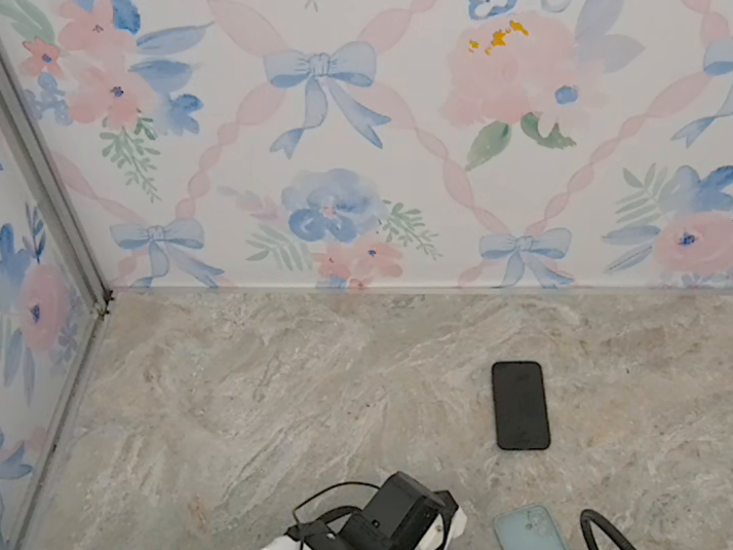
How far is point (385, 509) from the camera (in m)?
0.705
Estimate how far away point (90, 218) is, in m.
1.155
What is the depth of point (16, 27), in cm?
92.8
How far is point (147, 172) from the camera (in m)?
1.095
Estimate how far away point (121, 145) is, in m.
1.063
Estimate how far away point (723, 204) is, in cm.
114.4
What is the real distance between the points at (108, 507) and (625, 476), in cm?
68.1
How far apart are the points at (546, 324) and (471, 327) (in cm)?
11.9
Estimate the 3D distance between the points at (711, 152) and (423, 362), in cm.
50.3
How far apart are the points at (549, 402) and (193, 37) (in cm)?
67.0
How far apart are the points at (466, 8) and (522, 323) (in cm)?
46.7
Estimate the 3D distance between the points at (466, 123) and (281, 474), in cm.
53.6
